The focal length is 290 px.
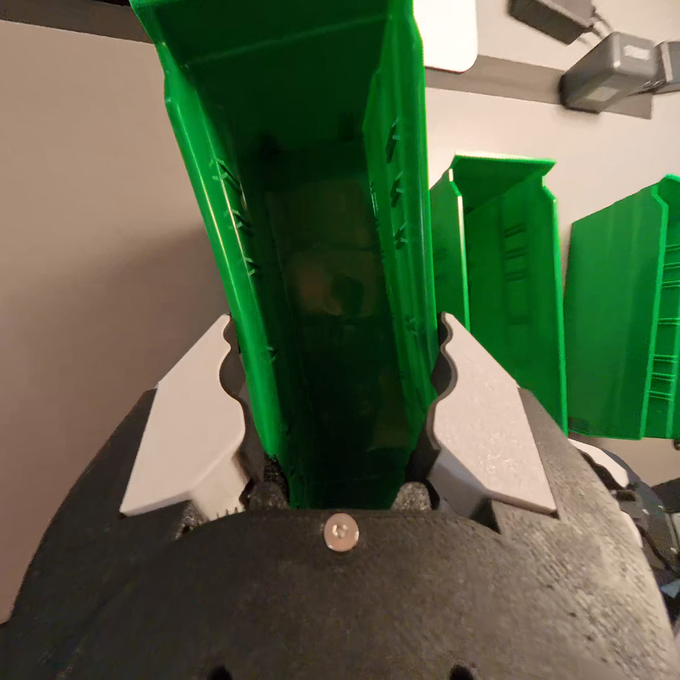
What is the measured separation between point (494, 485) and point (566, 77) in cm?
55.9

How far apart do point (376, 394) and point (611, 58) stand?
480 mm

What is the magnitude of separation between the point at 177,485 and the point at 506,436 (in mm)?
78

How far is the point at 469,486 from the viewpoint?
6.2cm

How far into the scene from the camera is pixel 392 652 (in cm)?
3.8

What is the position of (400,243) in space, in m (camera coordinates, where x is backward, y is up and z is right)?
(-0.148, 0.050, 0.031)

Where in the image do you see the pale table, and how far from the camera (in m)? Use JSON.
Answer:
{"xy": [92, 220], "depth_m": 0.252}

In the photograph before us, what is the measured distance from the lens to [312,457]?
0.651ft

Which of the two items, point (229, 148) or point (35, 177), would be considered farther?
point (35, 177)

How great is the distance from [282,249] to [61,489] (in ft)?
0.953

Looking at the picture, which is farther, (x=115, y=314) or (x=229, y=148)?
(x=115, y=314)

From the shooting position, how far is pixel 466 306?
238 mm

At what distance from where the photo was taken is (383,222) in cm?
18.3

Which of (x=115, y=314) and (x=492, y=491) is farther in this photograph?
(x=115, y=314)

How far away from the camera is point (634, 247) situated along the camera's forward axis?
0.318 metres

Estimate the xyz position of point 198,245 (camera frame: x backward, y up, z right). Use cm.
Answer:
(-27.5, 9.1, -13.7)

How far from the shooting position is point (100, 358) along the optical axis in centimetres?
25.7

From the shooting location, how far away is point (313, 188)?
0.196m
